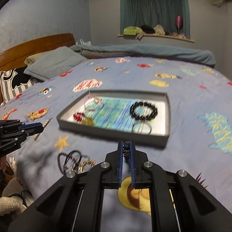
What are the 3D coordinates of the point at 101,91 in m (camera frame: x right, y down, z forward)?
(-0.056, -0.091, 0.407)

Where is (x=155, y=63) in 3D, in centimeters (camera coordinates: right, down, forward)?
(33.0, -45.8, 82.7)

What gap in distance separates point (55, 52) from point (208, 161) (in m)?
1.491

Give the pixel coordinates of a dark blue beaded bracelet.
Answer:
(126, 152)

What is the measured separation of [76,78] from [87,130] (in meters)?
0.571

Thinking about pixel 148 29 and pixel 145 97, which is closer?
pixel 145 97

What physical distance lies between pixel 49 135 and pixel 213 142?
0.450 metres

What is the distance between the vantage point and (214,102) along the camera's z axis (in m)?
0.293

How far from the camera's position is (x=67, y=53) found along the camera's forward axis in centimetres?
109.0

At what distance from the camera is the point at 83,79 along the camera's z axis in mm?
649

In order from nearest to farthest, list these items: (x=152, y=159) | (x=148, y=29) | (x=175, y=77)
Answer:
(x=152, y=159) → (x=175, y=77) → (x=148, y=29)

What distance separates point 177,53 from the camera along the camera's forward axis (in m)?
0.892

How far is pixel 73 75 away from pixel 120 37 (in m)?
1.871

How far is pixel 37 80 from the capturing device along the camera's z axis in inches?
31.72

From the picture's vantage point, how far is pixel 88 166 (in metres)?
0.200

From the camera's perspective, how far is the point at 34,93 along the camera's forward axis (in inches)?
24.06

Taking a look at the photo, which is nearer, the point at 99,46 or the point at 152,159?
the point at 152,159

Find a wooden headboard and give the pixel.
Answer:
(28, 48)

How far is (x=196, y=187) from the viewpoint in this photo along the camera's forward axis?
4.2cm
